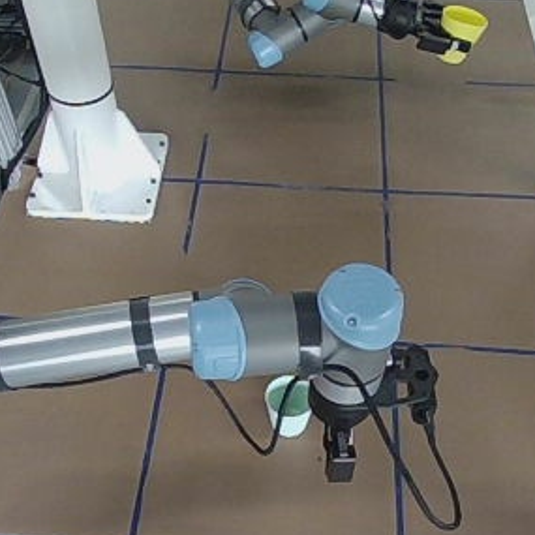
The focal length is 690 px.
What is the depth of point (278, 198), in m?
1.451
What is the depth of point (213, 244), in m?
1.371
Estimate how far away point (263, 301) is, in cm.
63.5
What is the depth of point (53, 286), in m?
1.311
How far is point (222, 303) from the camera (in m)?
0.635
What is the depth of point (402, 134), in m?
1.574
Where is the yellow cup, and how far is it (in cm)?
(457, 19), 132.3 cm
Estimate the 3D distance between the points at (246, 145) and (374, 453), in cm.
79.5
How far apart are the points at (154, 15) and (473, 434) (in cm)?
141.6
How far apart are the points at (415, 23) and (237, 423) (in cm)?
81.7
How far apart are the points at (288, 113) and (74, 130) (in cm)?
53.5
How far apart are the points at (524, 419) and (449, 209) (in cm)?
50.5
